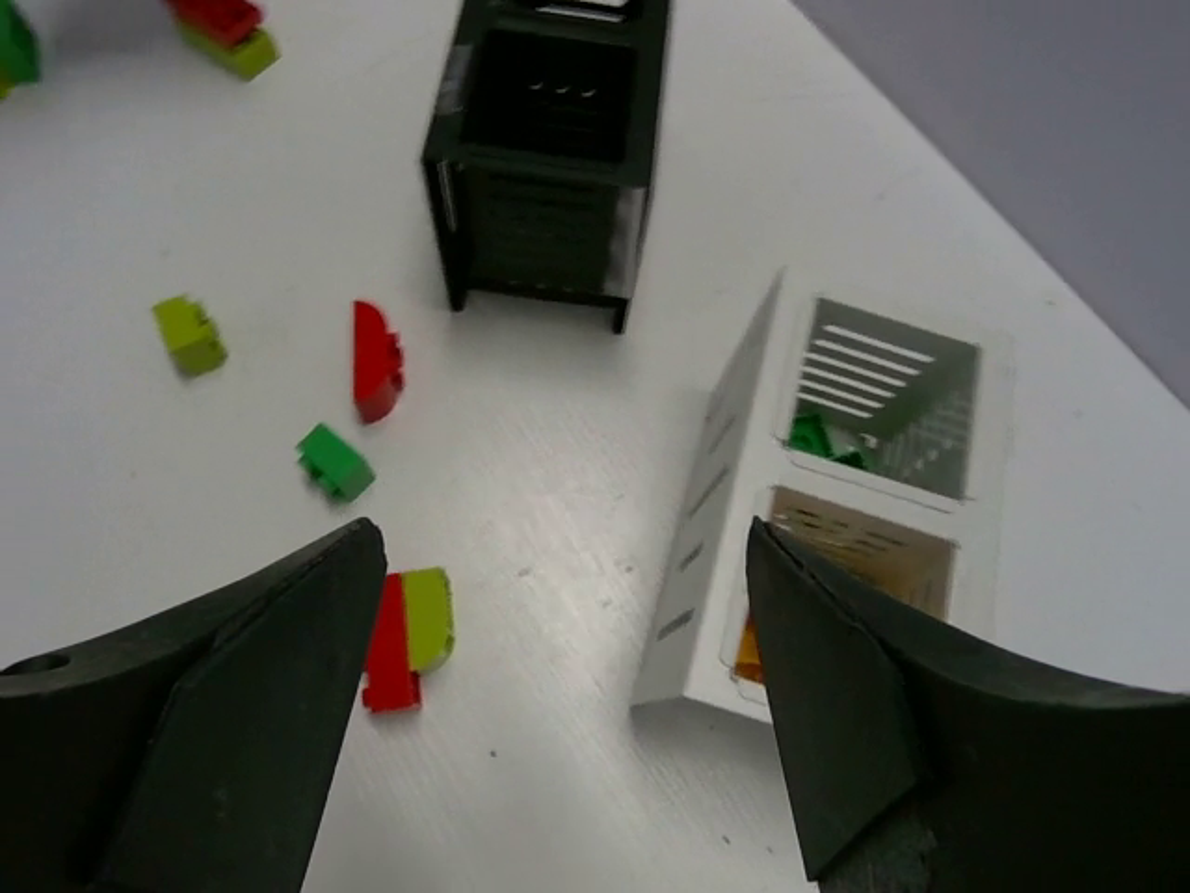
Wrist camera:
1. If this photo were cut into a left photo and a right photo, which one, left or right, would the green lego at <328, 460> mostly be missing from?
Right.
2. If I poke the green lego at <328, 460> on its right side, will it slide toward the centre of the photo?
No.
